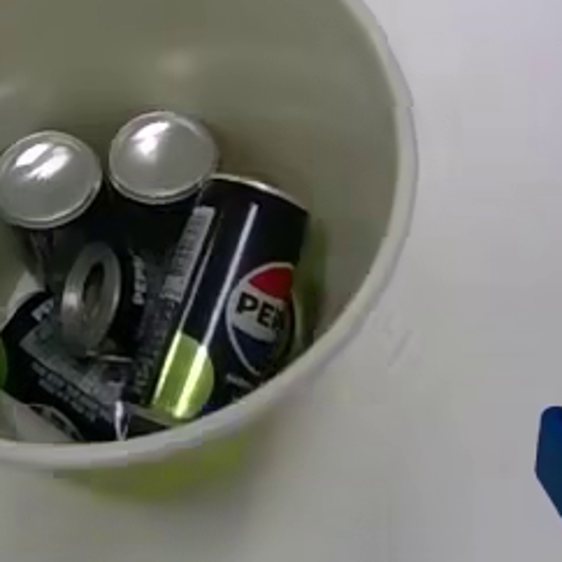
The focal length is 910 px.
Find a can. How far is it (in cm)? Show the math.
Position in the image: (224, 312)
Edges: (164, 284), (290, 336)
Size in pixels = sqrt((290 - 164)**2 + (336 - 284)**2) = 136 px
Real size ~ 5.4 cm
Depth = focal length * real size / size in pixels = 910 * 5.4 / 136 = 36.1 cm
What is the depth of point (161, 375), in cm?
34.6
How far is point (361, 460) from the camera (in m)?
0.460
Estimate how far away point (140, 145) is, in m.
0.391
